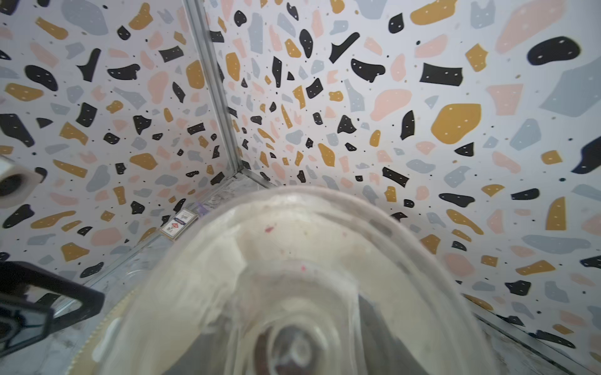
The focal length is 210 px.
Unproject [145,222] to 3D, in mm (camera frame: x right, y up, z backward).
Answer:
(-439, -100, -612)

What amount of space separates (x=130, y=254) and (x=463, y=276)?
84.4 cm

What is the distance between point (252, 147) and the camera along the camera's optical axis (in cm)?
68.9

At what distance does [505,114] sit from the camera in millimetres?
282

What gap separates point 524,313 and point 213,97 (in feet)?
2.835

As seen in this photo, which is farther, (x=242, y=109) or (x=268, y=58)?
(x=242, y=109)

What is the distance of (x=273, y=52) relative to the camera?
1.472 ft

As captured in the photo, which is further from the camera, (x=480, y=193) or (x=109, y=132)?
(x=109, y=132)

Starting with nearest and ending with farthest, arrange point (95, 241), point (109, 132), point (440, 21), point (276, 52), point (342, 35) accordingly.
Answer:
point (440, 21) < point (342, 35) < point (276, 52) < point (109, 132) < point (95, 241)

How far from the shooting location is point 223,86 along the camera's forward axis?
61.2cm

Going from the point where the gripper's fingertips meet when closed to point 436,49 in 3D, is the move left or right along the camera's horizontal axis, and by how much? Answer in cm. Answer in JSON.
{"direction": "right", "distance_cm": 19.3}

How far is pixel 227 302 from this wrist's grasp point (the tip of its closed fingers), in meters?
0.102

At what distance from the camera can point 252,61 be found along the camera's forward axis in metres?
0.495

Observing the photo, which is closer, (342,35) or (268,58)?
(342,35)

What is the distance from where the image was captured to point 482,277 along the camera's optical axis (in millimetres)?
427

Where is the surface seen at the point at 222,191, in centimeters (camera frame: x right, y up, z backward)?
(-25.6, -1.7, -73.1)

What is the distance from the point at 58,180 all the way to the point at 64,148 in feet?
0.218

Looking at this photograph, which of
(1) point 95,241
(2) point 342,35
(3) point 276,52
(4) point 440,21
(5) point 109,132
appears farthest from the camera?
(1) point 95,241

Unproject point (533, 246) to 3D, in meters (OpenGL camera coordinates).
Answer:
(0.386, -0.092, -0.342)

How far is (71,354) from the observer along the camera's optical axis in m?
0.402

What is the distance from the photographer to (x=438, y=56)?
0.292m

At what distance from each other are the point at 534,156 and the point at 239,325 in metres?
0.436

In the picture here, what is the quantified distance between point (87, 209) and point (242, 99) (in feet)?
1.478

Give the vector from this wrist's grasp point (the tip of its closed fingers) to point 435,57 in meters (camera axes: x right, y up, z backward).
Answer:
(0.195, 0.219, -0.199)

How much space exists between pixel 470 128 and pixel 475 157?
0.145 ft

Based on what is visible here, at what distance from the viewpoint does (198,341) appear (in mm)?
150

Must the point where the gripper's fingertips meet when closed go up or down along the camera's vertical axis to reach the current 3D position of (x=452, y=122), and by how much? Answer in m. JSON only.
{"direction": "up", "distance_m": 0.141}
